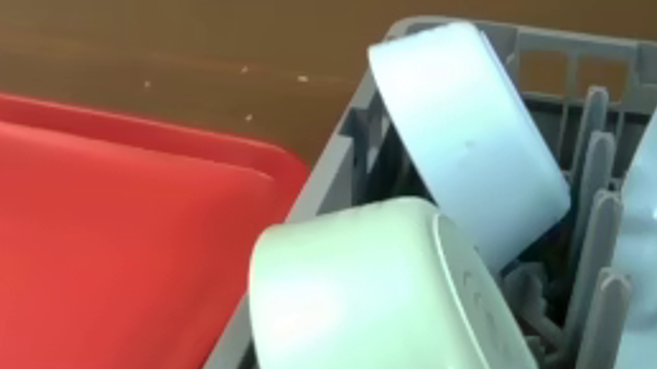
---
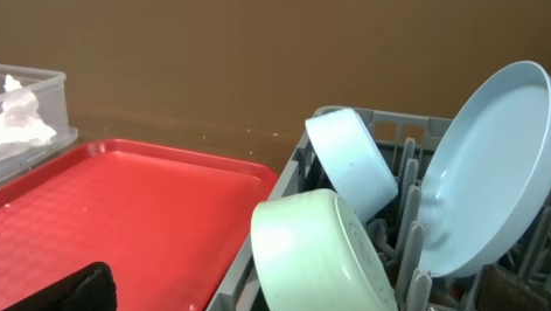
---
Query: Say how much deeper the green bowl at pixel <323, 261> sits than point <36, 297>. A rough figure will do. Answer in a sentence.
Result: The offset in depth of the green bowl at pixel <323, 261> relative to point <36, 297> is 5 in.
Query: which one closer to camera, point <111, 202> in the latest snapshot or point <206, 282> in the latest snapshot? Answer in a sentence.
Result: Comparing point <111, 202> in the latest snapshot with point <206, 282> in the latest snapshot, the nearer to the camera is point <206, 282> in the latest snapshot.
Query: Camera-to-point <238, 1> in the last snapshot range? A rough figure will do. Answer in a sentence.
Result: Seen from the camera, point <238, 1> in the last snapshot lies at a depth of 23 in.
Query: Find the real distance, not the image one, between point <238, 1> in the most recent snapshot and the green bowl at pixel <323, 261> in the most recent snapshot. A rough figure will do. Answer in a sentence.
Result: Measured in 3D, the distance from point <238, 1> in the most recent snapshot to the green bowl at pixel <323, 261> in the most recent snapshot is 19 in.
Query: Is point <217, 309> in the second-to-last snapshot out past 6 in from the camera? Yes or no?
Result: yes
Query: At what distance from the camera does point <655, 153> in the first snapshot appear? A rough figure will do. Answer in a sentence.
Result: The depth of point <655, 153> in the first snapshot is 16 in.
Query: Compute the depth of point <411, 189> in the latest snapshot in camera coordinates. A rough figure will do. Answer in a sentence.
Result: The camera is separated from point <411, 189> in the latest snapshot by 13 in.
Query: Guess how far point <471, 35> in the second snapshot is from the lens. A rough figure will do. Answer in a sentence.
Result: The image puts point <471, 35> in the second snapshot at a depth of 20 in.
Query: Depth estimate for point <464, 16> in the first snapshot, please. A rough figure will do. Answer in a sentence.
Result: Judging by eye, point <464, 16> in the first snapshot is 24 in from the camera.
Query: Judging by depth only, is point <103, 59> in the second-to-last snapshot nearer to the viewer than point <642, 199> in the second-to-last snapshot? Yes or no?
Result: no
